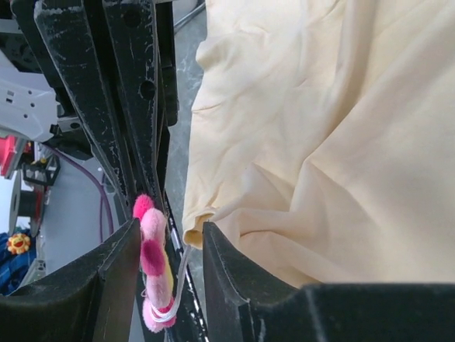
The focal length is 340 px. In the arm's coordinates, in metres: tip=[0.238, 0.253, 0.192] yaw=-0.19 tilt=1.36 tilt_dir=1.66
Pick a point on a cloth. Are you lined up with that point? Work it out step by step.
Cloth: at (347, 176)
Where the gripper would land if lowered straight down: (170, 227)
Gap right in the image ≈ 0.001 m
Gap up in the image ≈ 0.066 m
Image right, in the arm's axes = (cos(yaw), sin(yaw)) = (cos(-0.19), sin(-0.19)) = (0.982, -0.189)
Image up, in the arm's axes = (-sin(yaw), cos(yaw)) = (0.189, 0.982)
Move = gap right × image right + gap up × image up = 0.001 × (0.982, -0.189) + 0.066 × (0.189, 0.982) = (0.013, 0.065) m
Goal = tip + move = (0.238, 0.253) + (0.013, 0.065) = (0.251, 0.318) m
Length of the move = √(0.013² + 0.065²) = 0.066 m
Lined up (within 0.02 m)? 0.066 ≥ 0.02, so no
